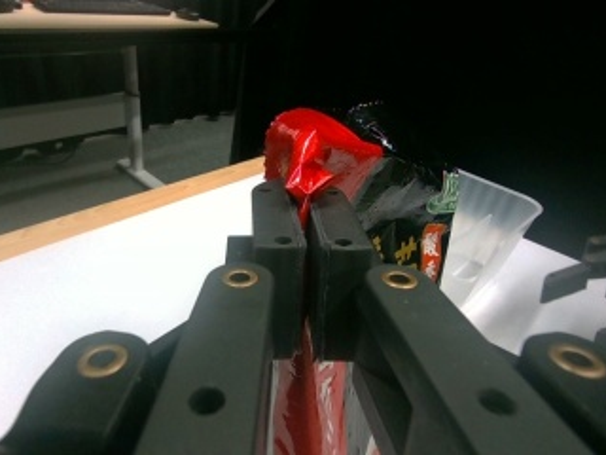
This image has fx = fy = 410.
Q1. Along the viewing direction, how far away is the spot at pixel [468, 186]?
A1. Approximately 479 millimeters.

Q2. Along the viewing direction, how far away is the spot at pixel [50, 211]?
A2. Approximately 1589 millimeters.

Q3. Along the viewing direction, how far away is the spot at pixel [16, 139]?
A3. Approximately 1526 millimeters.

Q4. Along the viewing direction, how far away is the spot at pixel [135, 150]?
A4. Approximately 1834 millimeters.

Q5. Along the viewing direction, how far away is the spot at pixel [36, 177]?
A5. Approximately 1797 millimeters.

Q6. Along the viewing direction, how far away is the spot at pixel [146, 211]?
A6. Approximately 500 millimeters.

